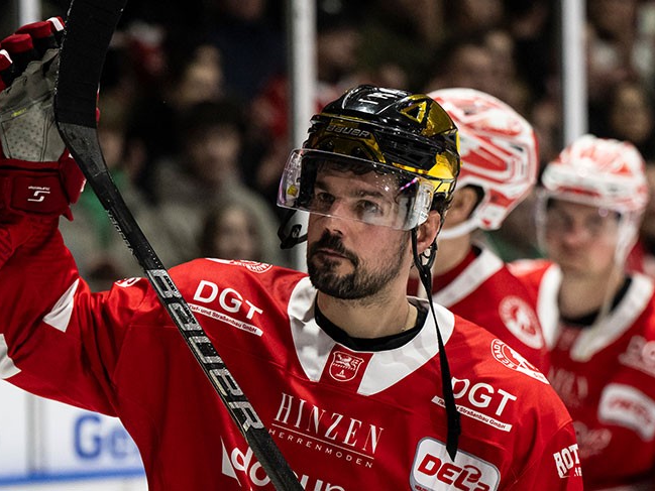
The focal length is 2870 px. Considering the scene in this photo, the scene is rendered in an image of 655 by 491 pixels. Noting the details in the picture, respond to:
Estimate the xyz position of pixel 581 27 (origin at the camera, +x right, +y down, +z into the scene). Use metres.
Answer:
(1.00, -0.86, 11.34)

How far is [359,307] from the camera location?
4.19 metres

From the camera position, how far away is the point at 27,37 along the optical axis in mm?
3710

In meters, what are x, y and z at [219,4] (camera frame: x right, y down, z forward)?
(-0.38, -0.85, 10.12)

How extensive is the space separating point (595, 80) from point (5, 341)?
780 centimetres

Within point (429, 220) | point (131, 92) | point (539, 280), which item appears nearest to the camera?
point (429, 220)

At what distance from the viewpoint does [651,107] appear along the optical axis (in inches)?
463

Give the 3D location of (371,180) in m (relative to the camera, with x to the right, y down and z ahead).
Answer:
(0.06, -0.09, 4.11)

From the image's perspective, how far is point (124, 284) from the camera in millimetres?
4255

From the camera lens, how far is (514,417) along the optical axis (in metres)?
4.02

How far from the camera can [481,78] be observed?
10.9m

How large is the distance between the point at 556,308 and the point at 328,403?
10.3ft

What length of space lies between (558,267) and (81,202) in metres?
2.69

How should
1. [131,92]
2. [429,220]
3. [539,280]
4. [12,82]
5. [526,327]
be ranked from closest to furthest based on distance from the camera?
[12,82]
[429,220]
[526,327]
[539,280]
[131,92]

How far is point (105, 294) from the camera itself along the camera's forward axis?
417 centimetres

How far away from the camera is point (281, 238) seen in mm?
4396

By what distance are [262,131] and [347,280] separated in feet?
20.5

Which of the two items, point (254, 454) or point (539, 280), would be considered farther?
point (539, 280)

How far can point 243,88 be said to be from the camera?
1026cm

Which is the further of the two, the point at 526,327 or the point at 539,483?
the point at 526,327

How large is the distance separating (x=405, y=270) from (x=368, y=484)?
0.39 metres

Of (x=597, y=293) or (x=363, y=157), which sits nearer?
(x=363, y=157)

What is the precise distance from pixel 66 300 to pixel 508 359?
692mm
